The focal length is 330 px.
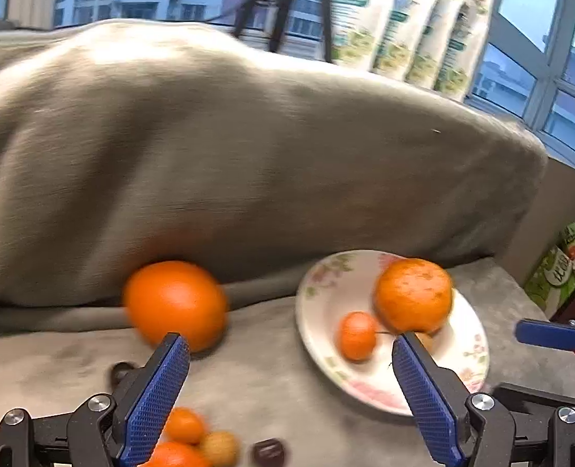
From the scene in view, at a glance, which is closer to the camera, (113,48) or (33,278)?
(113,48)

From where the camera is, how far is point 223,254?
23.8 centimetres

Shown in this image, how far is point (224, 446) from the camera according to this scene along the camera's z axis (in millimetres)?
156

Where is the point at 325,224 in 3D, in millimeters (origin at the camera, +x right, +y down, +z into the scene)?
(31, -8, 263)

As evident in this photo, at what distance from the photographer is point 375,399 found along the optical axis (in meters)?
0.19

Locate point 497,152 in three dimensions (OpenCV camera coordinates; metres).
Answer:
(0.229, -0.092, 0.293)

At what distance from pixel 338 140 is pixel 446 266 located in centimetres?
26.1

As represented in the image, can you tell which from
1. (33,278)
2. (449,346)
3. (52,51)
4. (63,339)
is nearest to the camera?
(52,51)

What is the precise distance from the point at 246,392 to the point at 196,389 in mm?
35

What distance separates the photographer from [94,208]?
0.574ft

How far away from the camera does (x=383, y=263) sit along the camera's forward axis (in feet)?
1.04

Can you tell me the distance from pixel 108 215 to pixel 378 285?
0.22 m

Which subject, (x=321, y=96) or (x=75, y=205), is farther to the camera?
(x=321, y=96)

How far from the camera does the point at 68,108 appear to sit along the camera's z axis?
0.442 feet

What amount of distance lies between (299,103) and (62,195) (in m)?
0.15

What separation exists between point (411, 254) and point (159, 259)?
0.26 m

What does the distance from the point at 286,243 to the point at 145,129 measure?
0.462ft

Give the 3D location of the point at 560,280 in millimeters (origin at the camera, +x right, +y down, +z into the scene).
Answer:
(643, 99, 556)

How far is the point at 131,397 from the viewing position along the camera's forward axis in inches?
2.90

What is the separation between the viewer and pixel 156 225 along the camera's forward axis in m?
0.20

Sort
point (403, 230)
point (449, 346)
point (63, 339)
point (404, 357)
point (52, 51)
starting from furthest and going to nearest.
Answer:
point (403, 230), point (449, 346), point (63, 339), point (52, 51), point (404, 357)

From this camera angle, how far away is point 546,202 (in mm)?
454

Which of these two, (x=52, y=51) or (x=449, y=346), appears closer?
(x=52, y=51)
